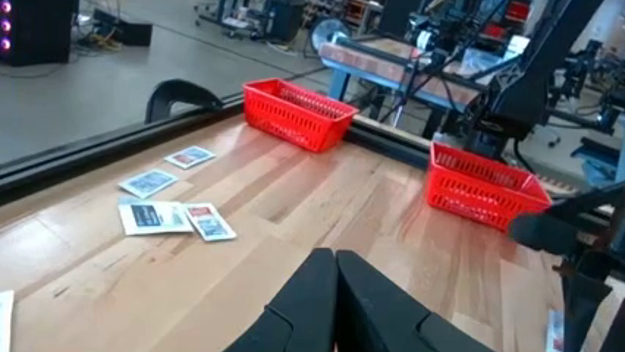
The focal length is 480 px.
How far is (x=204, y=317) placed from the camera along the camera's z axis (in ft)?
1.035

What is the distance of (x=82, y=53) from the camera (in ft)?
10.794

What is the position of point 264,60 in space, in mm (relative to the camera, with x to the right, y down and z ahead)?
(-403, -959, 3996)

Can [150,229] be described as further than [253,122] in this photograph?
No

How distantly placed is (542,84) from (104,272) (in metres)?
0.570

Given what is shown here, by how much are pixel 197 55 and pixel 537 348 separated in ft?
12.550

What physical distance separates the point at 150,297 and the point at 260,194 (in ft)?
0.674

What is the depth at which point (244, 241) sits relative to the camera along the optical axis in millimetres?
416

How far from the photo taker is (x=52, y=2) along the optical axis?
2.829 m

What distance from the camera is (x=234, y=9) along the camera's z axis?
406.1 cm

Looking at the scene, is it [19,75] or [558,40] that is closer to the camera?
[558,40]

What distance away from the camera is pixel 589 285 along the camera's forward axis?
1.206 feet

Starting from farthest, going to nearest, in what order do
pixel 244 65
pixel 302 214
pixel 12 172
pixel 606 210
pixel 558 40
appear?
pixel 244 65
pixel 606 210
pixel 558 40
pixel 302 214
pixel 12 172

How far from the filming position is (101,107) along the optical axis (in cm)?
251.7

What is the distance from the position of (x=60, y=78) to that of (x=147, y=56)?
881 mm

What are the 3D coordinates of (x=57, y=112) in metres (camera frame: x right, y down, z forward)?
(-1.272, -0.318, 2.333)

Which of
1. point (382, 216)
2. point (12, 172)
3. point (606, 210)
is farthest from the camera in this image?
point (606, 210)

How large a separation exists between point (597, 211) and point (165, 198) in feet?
1.957

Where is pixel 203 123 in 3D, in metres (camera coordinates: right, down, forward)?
(-0.149, -0.070, 0.644)

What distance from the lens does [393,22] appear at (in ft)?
7.995

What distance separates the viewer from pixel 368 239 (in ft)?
1.582

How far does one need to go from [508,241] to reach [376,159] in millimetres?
223

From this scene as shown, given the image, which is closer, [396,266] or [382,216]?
[396,266]
